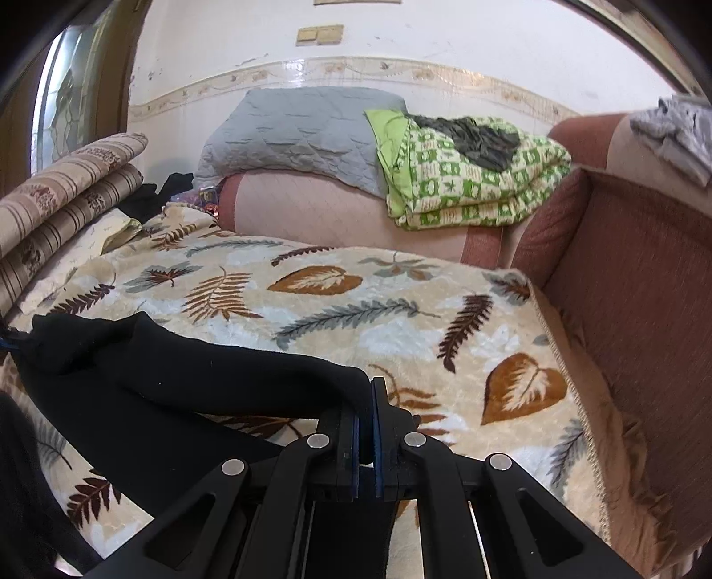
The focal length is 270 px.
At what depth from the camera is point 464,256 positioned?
2.030ft

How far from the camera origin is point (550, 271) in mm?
582

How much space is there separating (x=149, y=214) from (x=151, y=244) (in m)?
0.278

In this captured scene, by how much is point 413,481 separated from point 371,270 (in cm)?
48.6

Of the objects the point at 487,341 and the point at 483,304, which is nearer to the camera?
the point at 487,341

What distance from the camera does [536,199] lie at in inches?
19.80

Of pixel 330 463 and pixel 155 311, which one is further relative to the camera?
pixel 155 311

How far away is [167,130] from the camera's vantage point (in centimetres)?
83.2

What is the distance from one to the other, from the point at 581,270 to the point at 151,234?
3.669 ft

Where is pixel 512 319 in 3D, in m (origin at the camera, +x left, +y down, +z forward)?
(-0.272, 0.007, 0.431)

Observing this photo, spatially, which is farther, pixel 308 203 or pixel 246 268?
pixel 308 203

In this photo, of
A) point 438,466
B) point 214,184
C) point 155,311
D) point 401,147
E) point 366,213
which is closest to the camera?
point 438,466

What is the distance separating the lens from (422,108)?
2.219 feet

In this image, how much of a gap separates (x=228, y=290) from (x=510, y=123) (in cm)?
88.4

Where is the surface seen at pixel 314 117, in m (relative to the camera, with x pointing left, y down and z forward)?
(0.115, -0.524, 0.585)

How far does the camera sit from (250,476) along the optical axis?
6.4cm

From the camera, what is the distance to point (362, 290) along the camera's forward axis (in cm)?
46.6

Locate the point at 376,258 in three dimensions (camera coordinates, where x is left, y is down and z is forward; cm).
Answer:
(-4.0, -12.3, 58.9)

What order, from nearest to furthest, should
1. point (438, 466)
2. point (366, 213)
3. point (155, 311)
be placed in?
point (438, 466)
point (155, 311)
point (366, 213)

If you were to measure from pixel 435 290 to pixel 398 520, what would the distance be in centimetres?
39.4

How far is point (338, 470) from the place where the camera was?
0.230ft

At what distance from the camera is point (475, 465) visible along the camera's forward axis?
6.7 cm

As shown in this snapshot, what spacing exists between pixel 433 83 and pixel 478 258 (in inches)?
23.70
